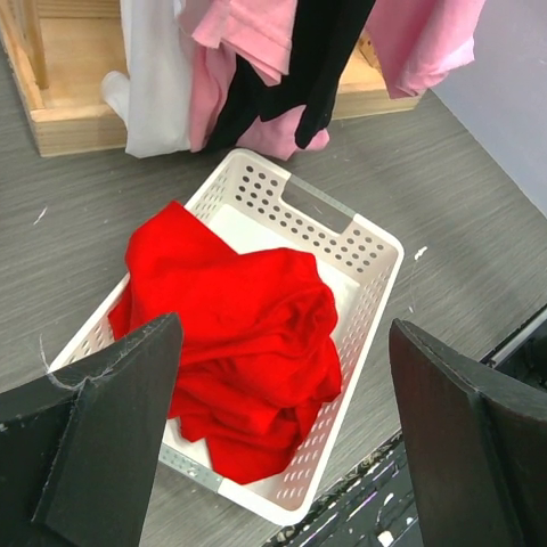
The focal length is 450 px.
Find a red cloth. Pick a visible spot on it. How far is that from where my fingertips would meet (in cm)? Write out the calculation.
Where the fingertips would meet: at (284, 326), depth ~ 14.9 cm
Red cloth: at (259, 370), depth ~ 33.0 cm
Ahead = object depth - fingertip depth = 33.0 - 14.9 = 18.1 cm
Right of the fingertips ~ -2.1 cm
Down from the fingertips ~ 5.3 cm
Distance = sqrt(ahead**2 + right**2 + down**2) = sqrt(18.1**2 + (-2.1)**2 + 5.3**2) = 19.0 cm
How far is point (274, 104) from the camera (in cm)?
39.9
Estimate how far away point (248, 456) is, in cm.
38.6
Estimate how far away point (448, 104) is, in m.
0.793
